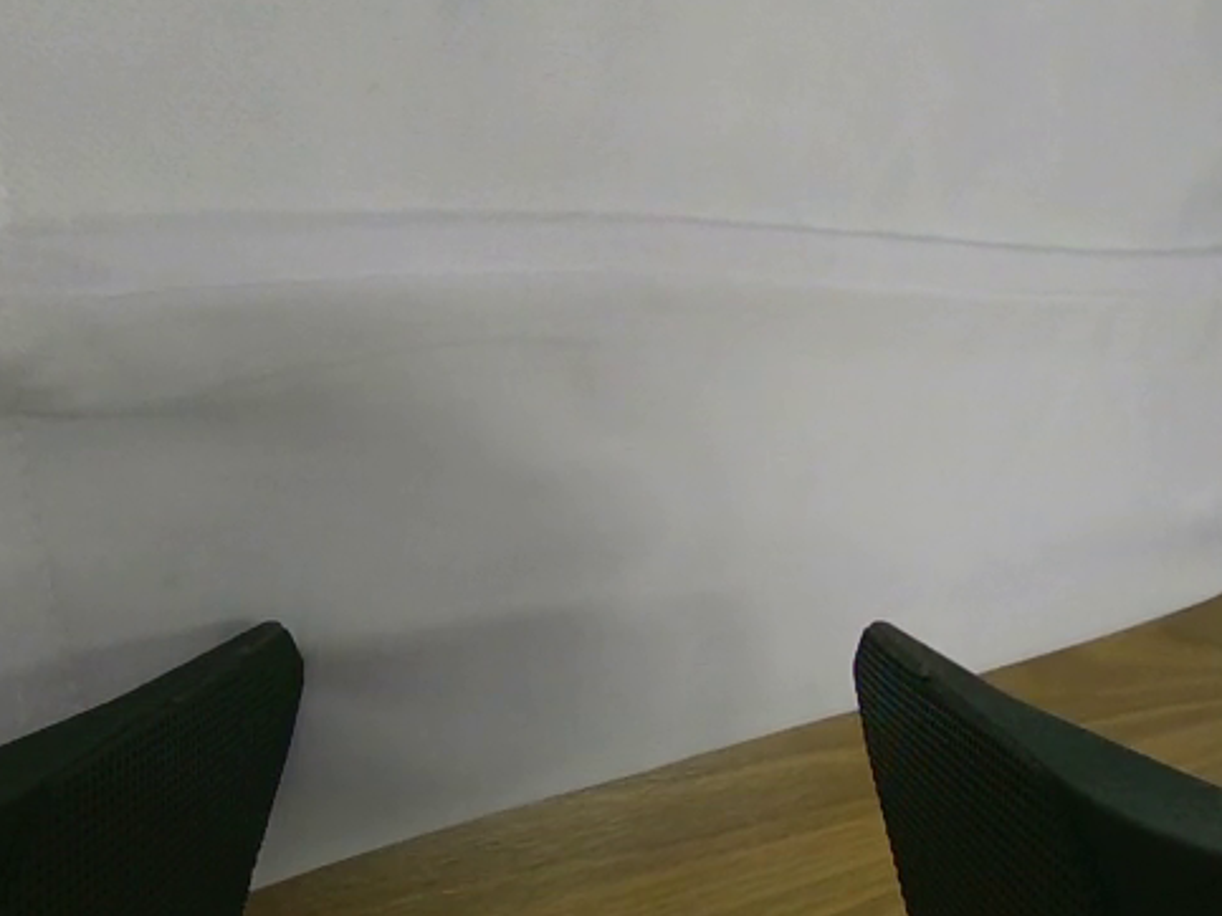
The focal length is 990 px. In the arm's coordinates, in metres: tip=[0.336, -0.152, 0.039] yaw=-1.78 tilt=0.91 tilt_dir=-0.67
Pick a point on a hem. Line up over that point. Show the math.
Hem: at (605, 251)
Where the gripper would land: (502, 620)
Error right in the picture ≈ 0.019 m
Error up in the picture ≈ 0.063 m
Picture right, in the arm's axes = (cos(yaw), sin(yaw)) = (cos(-1.78), sin(-1.78)) = (-0.208, -0.978)
Picture up, in the arm's axes = (-sin(yaw), cos(yaw)) = (0.978, -0.208)
Move = error right × picture right + error up × picture up = 0.019 × (-0.208, -0.978) + 0.063 × (0.978, -0.208) = (0.058, -0.032) m
Goal = tip + move = (0.336, -0.152) + (0.058, -0.032) = (0.394, -0.184) m
Distance to move = √(0.058² + (-0.032)²) = 0.066 m
Already lined up (within 0.02 m)? 0.066 ≥ 0.02, so no
